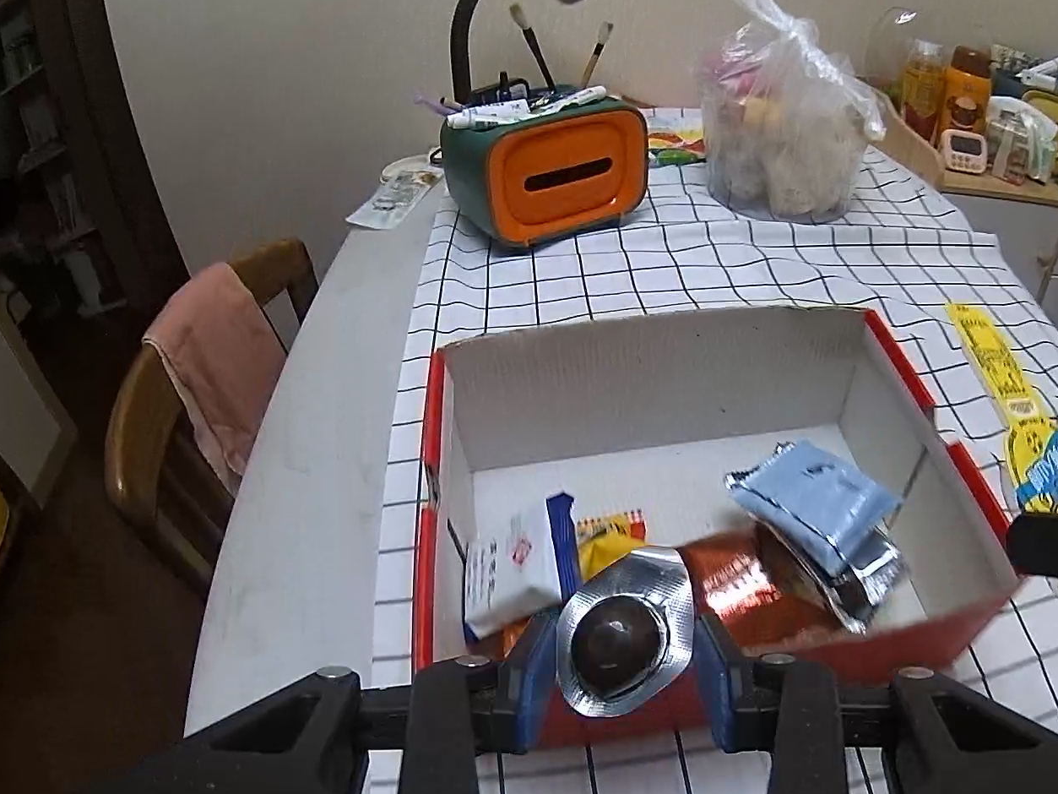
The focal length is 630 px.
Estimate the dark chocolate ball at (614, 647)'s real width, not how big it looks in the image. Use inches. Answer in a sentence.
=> The width of the dark chocolate ball at (614, 647) is 0.9 inches.
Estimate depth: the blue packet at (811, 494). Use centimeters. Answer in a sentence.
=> The depth of the blue packet at (811, 494) is 32.6 centimeters.
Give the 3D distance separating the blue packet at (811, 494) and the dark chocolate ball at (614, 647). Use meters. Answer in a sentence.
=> distance from the blue packet at (811, 494) to the dark chocolate ball at (614, 647) is roughly 0.201 meters
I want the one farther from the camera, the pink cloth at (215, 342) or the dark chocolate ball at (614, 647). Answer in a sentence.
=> Seen from the camera, of the pink cloth at (215, 342) and the dark chocolate ball at (614, 647) the further one is the pink cloth.
